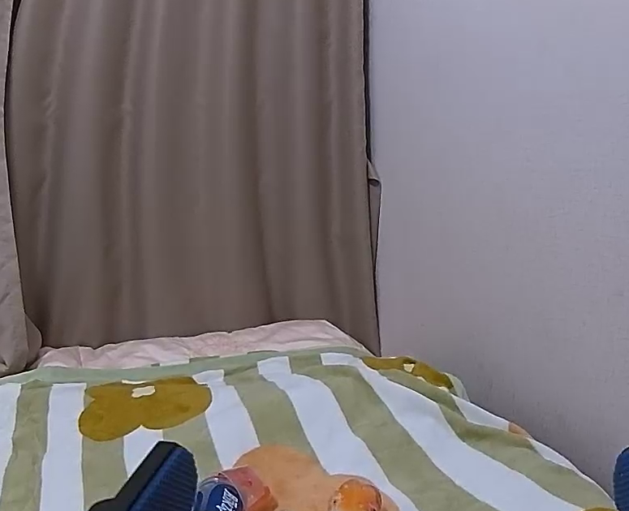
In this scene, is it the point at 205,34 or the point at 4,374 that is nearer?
the point at 4,374

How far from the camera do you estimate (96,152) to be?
3.707 ft

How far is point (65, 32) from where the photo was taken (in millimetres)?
1067

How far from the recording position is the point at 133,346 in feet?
3.777

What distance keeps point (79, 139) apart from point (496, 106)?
37.26 inches

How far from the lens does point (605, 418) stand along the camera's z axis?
2.079 ft

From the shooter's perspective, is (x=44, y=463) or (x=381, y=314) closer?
(x=44, y=463)

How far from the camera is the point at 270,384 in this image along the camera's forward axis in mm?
800

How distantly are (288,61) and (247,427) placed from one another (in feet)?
2.983

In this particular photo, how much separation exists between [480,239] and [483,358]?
9.14 inches

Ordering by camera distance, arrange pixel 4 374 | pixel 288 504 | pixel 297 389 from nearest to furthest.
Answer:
1. pixel 288 504
2. pixel 297 389
3. pixel 4 374

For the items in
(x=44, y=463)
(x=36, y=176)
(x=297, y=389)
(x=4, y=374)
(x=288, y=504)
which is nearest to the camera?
(x=288, y=504)

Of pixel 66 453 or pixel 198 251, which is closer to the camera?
pixel 66 453

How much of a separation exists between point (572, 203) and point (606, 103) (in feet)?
0.547

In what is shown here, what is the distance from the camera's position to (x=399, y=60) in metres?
1.124

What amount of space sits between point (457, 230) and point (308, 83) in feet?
1.818

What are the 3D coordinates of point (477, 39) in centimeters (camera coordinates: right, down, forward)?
(29.4, -42.2, 85.8)

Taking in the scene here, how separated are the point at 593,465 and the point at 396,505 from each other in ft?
1.226

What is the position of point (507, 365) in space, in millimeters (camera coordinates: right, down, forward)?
(351, 200, 851)

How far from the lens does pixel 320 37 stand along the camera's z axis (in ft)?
4.060

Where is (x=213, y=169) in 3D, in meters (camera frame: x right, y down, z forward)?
(-0.253, -0.214, 1.210)

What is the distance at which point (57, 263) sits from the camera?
3.745ft

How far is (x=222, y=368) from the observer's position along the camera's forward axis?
918 millimetres
